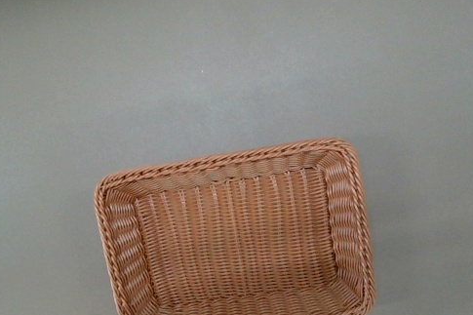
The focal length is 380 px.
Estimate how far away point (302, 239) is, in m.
0.544
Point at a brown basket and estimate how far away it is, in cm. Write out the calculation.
Location: (244, 243)
Edges: (108, 265), (367, 225)
Apparent size = sqrt((367 - 108)^2 + (265 - 225)^2) = 262 px
Real size: about 34.0 cm
Distance = focal length * real size / apparent size = 380 * 34.0 / 262 = 49.3 cm
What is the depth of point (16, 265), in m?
0.571
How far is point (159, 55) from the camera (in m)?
0.519
